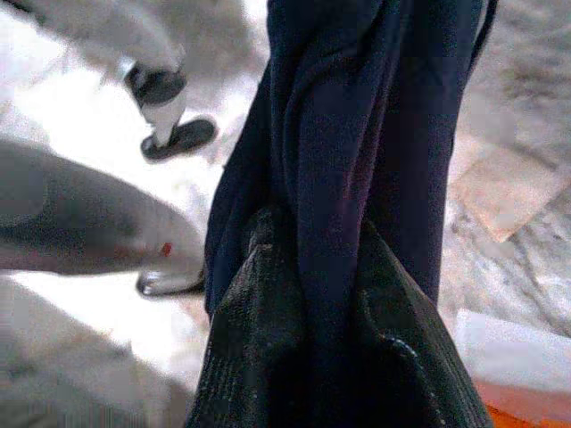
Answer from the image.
Depth-wise, the spot at (302, 118) or the spot at (40, 77): which comes first?
Answer:
The spot at (302, 118).
Is the spot at (158, 237) at a shallower depth than the spot at (95, 107)? Write 1 for yes and 0 for no.
Answer:
1
Depth estimate for the spot at (94, 330), please.
Answer:
79.5 centimeters.
what's the real distance the spot at (158, 237) to the spot at (111, 321)
Answer:
53.4 centimeters.
The spot at (111, 321) — depth?
Answer:
78.9 centimeters.
Determine whether the spot at (174, 189) is located at a distance greater than 36 centimeters from the camera. Write 1 for yes and 0 for no.
Answer:
1
